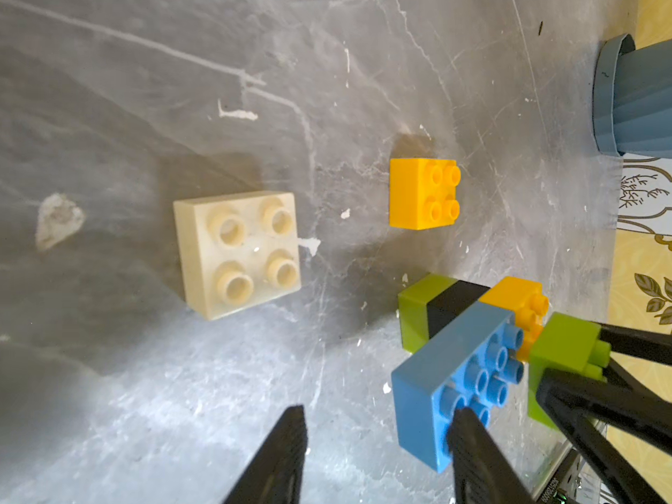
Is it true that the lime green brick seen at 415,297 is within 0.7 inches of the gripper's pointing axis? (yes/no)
no
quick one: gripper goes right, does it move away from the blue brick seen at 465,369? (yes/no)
no
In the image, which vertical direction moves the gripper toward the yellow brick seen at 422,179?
up
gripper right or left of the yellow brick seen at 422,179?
left
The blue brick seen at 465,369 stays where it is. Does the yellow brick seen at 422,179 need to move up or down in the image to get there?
down
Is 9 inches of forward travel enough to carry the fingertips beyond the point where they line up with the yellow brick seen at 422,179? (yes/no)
yes
